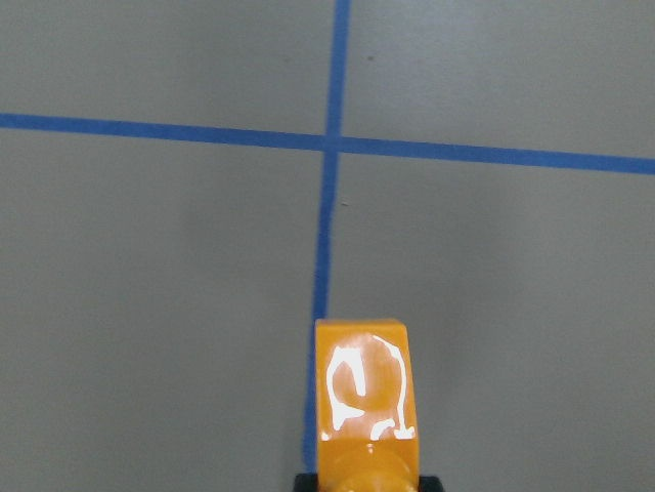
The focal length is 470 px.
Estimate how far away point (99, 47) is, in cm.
31.3
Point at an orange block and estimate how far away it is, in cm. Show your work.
Pixel: (366, 440)
Edges: (316, 405), (415, 405)
Apparent span = 415 - 316 = 99 px
True span ≈ 3.1 cm
Distance from the camera = focal length × true span / apparent span = 470 × 3.1 / 99 = 14.7 cm
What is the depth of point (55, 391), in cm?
30.2
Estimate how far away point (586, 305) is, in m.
0.29
